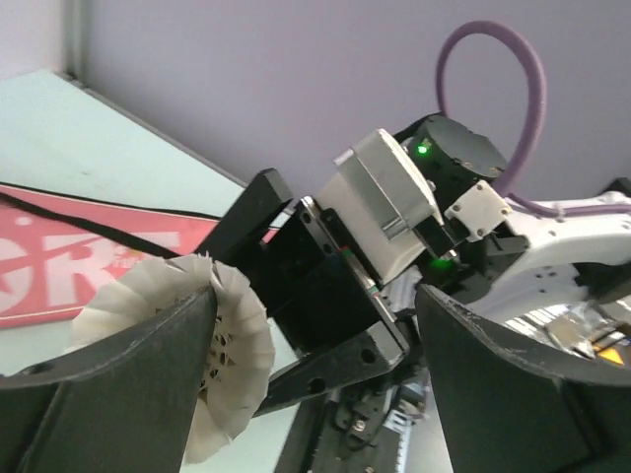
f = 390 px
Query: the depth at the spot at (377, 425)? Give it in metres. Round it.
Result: 0.54 metres.
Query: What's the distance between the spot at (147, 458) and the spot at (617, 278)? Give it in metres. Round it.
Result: 0.48 metres.
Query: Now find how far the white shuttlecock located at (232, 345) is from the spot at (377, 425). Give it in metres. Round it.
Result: 0.47 metres.
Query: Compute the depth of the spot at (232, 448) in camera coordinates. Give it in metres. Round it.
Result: 0.45 metres.
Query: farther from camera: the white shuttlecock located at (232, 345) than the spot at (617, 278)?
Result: No.
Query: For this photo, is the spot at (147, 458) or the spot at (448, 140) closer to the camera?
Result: The spot at (147, 458).
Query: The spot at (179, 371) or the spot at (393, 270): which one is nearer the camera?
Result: The spot at (179, 371).
